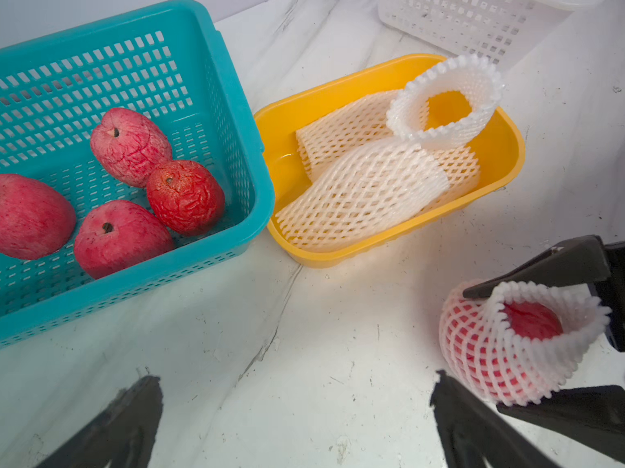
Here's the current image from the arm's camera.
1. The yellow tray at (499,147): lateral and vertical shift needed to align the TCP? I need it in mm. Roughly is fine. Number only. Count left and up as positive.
-189, 41
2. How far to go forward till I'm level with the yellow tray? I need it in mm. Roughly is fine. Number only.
207
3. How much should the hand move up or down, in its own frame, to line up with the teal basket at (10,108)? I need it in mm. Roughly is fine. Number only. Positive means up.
71
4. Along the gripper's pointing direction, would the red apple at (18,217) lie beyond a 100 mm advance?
Yes
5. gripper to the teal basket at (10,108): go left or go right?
left
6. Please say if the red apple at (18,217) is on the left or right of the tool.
left
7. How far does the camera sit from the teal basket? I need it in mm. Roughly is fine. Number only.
286
